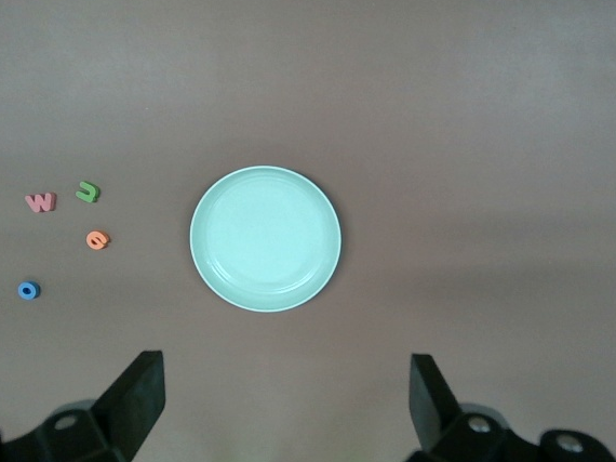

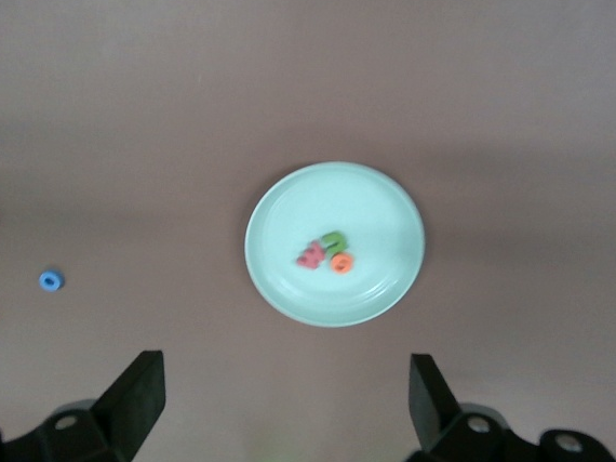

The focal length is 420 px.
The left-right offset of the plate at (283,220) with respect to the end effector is 25 mm left.
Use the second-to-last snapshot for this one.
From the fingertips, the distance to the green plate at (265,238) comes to 411 mm.
